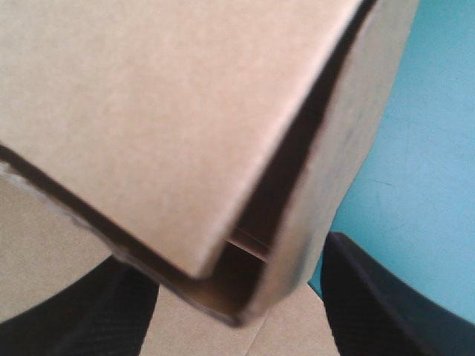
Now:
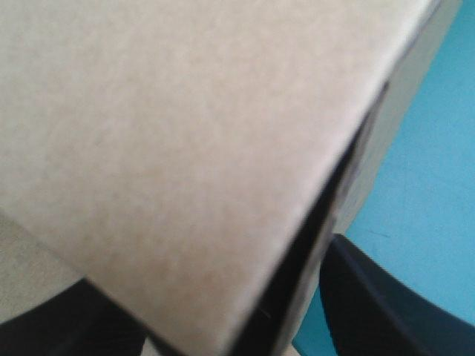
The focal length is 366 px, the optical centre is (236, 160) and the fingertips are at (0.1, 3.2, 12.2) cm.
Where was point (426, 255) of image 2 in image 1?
[427, 200]
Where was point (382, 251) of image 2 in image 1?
[386, 198]
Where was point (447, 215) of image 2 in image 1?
[448, 163]
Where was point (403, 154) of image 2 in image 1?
[406, 107]
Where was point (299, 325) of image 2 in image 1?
[312, 270]
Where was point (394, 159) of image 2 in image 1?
[397, 112]
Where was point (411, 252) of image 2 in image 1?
[413, 198]
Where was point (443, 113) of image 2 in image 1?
[445, 66]
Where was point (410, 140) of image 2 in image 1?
[412, 93]
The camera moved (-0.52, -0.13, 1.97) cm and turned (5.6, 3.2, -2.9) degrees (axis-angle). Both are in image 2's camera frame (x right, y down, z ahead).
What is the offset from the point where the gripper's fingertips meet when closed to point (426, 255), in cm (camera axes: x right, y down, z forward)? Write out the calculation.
In image 1: (427, 200)
Lens distortion: small
Without the rotation = (427, 200) rotated by (-5.6, -3.2, 2.9) degrees = (401, 244)
Shift in x = 401 - 426 = -25 px
Pixels from centre = 401 - 236 = 165 px
Depth = (focal length × move right - pixels from centre × move ahead) / shift = (366 × (-0.52) - 165 × 1.97) / (-25) = (-190.32 - 325.05) / (-25) = -515.37 / (-25) = 20.6 cm
Right of the camera = (x - centre x) × depth / focal length = (426 - 236) × 20.6 / 366 = 10.7 cm
Down from the camera = (y - centre y) × depth / focal length = (255 - 160) × 20.6 / 366 = 5.3 cm
Offset = (right, down, depth) - fingertips = (10.7, 5.3, 20.6) - (0.1, 3.2, 12.2) = (10.6, 2.1, 8.4) cm
Between the fingers? no
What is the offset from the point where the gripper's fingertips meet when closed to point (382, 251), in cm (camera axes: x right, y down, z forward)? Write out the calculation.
In image 1: (386, 198)
Lens distortion: small
Without the rotation = (386, 198) rotated by (-5.6, -3.2, 2.9) degrees = (362, 240)
Shift in x = 362 - 382 = -20 px
Pixels from centre = 362 - 236 = 126 px
Depth = (focal length × move right - pixels from centre × move ahead) / shift = (366 × (-0.52) - 126 × 1.97) / (-20) = (-190.32 - 248.22) / (-20) = -438.54 / (-20) = 21.9 cm
Right of the camera = (x - centre x) × depth / focal length = (382 - 236) × 21.9 / 366 = 8.7 cm
Down from the camera = (y - centre y) × depth / focal length = (251 - 160) × 21.9 / 366 = 5.4 cm
Offset = (right, down, depth) - fingertips = (8.7, 5.4, 21.9) - (0.1, 3.2, 12.2) = (8.6, 2.2, 9.7) cm
Between the fingers? no
